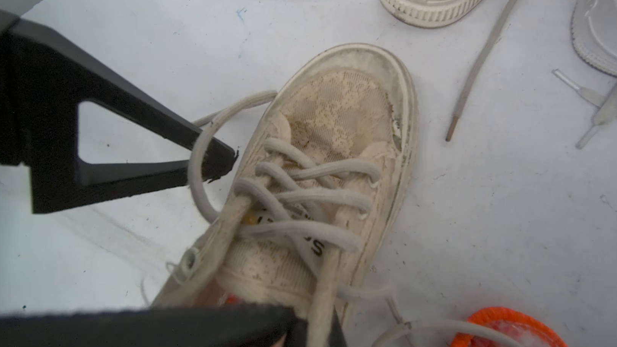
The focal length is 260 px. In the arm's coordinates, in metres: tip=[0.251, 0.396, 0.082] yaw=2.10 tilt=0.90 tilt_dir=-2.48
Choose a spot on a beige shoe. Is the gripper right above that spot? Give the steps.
Beige shoe: at (338, 129)
Where the gripper would land: (316, 317)
Gap right in the picture ≈ 0.010 m
Gap up in the picture ≈ 0.084 m
Picture right, in the arm's axes = (cos(yaw), sin(yaw)) = (cos(2.10), sin(2.10)) = (-0.505, 0.863)
Picture up, in the arm's axes = (-sin(yaw), cos(yaw)) = (-0.863, -0.505)
Move = gap right × picture right + gap up × picture up = 0.010 × (-0.505, 0.863) + 0.084 × (-0.863, -0.505) = (-0.078, -0.034) m
Goal = tip + move = (0.251, 0.396) + (-0.078, -0.034) = (0.173, 0.362) m
Distance to move = √((-0.078)² + (-0.034)²) = 0.085 m
Lined up (within 0.02 m)? 0.085 ≥ 0.02, so no
